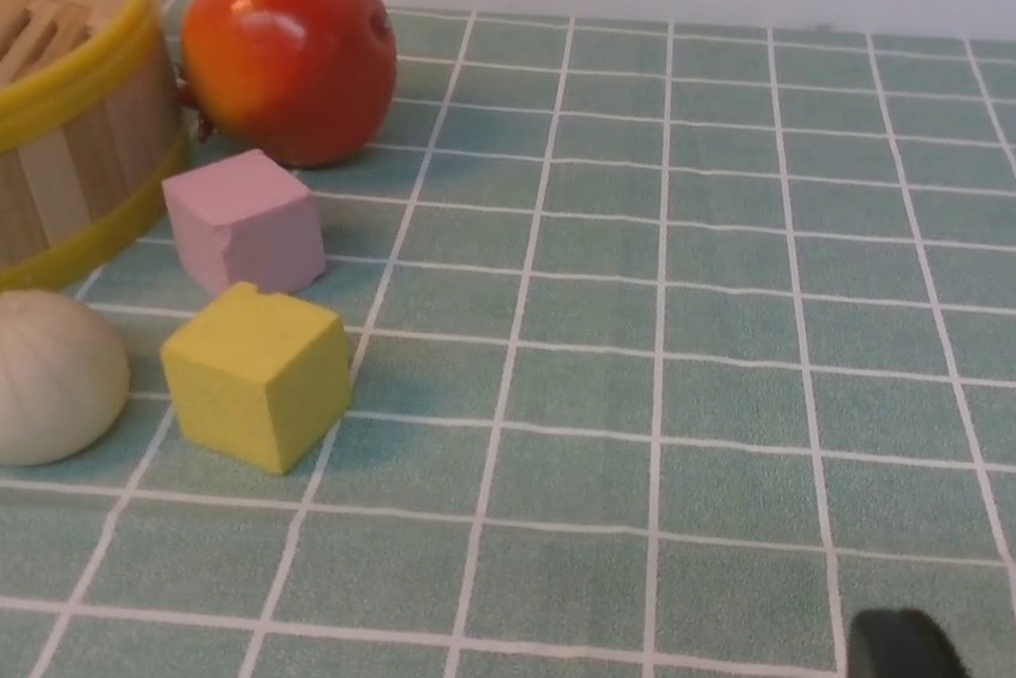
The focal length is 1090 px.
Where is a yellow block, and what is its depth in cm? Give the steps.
Position in the image: (254, 357)
Edges: (167, 340), (346, 409)
Span in the image = √((346 − 167)² + (409 − 340)²) = 192 px
Actual span ≈ 5.4 cm
Depth = focal length × actual span ÷ span in the image = 1090 × 5.4 ÷ 192 = 30.7 cm
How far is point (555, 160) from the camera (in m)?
0.44
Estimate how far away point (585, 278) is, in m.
0.38
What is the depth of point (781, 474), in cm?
31.8
